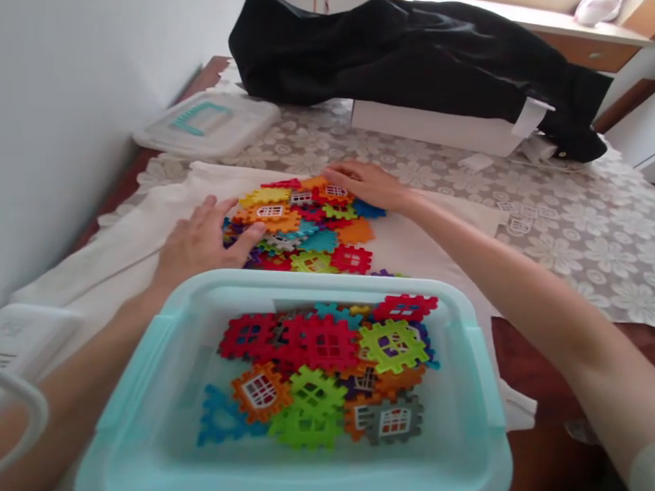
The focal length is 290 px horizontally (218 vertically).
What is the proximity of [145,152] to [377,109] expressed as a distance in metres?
0.429

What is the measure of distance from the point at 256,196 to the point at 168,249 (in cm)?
13.7

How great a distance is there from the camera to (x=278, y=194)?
1.349 ft

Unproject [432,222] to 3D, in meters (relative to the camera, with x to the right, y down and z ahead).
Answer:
(0.126, -0.037, 0.336)

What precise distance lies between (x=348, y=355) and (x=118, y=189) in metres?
0.442

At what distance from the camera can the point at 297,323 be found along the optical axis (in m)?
0.292

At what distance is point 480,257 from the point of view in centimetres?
29.7

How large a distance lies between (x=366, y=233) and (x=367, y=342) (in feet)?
0.683

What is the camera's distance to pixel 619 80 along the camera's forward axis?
1.604 meters

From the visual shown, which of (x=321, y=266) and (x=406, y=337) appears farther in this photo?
(x=321, y=266)

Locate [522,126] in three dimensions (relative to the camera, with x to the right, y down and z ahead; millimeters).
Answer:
(332, -268, 440)

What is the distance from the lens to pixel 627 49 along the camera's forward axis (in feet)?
4.552

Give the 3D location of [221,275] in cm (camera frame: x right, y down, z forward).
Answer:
(-8.2, 3.0, 24.9)

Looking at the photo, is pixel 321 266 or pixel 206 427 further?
pixel 321 266

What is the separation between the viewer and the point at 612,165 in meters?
0.585

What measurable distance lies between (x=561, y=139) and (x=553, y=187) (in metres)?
0.122

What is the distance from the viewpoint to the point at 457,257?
1.063 feet

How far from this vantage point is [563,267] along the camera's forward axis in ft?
1.342

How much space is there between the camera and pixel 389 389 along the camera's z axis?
0.283 m

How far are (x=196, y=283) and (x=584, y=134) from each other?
28.29 inches
